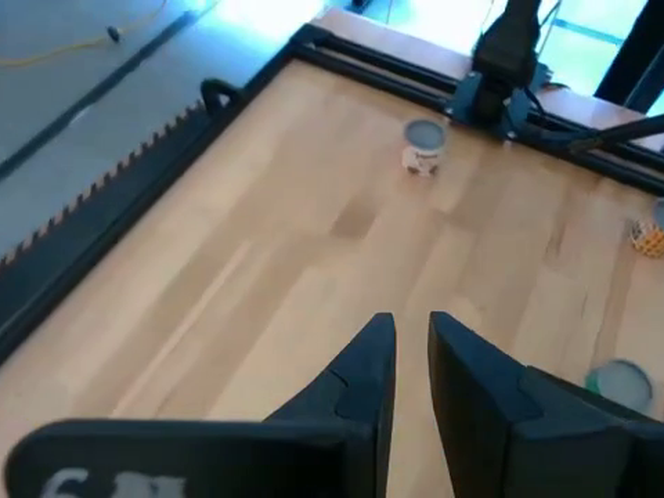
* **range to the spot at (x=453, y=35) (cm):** 217.1
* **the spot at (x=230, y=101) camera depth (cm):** 74.2
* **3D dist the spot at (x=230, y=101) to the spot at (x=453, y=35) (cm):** 181.4
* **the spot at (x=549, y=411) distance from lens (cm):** 5.8
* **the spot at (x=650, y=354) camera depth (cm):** 53.1
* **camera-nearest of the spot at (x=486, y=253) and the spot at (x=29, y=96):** spot at (x=486, y=253)
